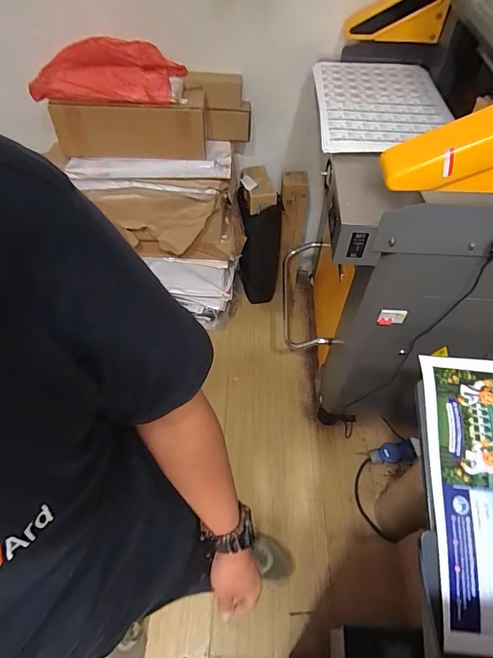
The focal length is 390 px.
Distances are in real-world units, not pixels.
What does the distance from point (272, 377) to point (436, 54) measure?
1.217 meters

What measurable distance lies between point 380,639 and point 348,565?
12.89 inches

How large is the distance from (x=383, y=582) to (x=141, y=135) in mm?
1569

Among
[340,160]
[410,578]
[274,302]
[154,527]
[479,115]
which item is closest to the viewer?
[154,527]

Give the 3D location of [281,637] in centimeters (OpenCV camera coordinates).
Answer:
(10.1, 87.9, 111.3)

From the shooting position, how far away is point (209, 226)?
4.419ft

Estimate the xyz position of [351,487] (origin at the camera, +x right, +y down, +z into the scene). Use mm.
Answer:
(375, 566, 1388)

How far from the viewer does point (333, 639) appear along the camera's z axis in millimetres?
966

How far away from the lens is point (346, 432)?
1.497 m

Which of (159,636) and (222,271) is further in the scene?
(222,271)

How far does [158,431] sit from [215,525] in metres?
0.166

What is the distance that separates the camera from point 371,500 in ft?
4.406

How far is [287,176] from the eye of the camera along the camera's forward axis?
1.516 meters

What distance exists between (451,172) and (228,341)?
121.2 cm

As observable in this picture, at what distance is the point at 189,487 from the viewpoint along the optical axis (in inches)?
18.18

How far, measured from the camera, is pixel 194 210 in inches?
51.48

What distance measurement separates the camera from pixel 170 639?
1.107m

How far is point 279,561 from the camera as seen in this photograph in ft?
3.737

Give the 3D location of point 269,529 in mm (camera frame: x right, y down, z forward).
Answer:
(79, 686, 1335)

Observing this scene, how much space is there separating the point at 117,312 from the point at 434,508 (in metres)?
0.669

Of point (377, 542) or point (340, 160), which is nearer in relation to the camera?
point (340, 160)

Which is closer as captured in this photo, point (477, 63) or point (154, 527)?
point (154, 527)

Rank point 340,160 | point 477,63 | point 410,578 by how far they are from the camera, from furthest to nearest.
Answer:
point 410,578, point 477,63, point 340,160
